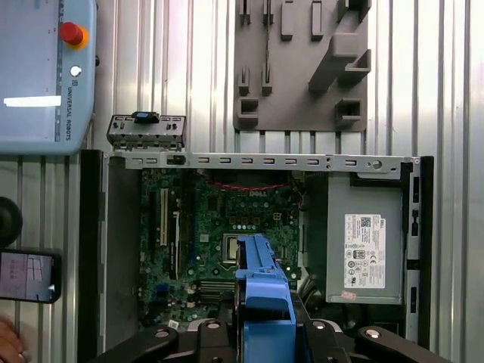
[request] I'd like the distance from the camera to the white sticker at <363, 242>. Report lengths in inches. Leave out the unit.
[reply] 12.3
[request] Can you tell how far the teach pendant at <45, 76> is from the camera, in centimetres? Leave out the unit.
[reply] 45.1
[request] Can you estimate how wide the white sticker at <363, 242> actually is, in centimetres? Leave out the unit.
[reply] 4.2
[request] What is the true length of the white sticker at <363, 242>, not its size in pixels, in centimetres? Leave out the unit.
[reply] 7.8
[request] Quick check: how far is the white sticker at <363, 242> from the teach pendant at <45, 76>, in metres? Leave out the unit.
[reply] 0.502
